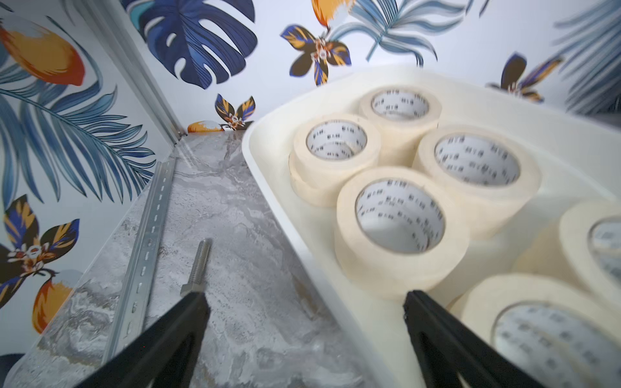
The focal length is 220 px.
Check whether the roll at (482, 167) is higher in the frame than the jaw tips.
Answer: Yes.
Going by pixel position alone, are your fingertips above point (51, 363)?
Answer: Yes.
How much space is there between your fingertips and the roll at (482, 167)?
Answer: 246 mm away.
